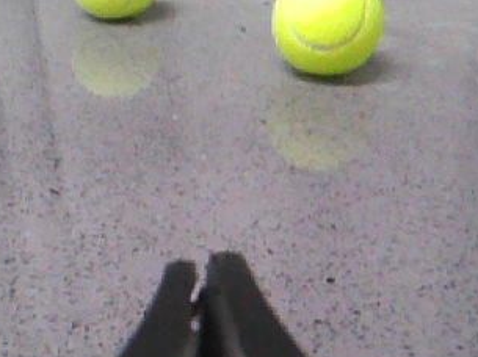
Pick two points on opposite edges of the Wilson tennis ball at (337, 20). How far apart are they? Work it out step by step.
Physical span ~ 6.5 cm
Edge pixels: (273, 20), (383, 20)
Span in the image = 383 - 273 = 110 px
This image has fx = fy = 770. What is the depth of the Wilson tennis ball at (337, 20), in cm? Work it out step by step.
Depth = focal length * physical span / span in the image = 770 * 6.5 / 110 = 45.5 cm
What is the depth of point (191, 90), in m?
0.451
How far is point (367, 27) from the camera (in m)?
0.453
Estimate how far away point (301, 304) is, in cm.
26.9
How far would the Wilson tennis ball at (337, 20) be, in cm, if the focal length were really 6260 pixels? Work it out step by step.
Depth = focal length * physical span / span in the image = 6260 * 6.5 / 110 = 369.9 cm
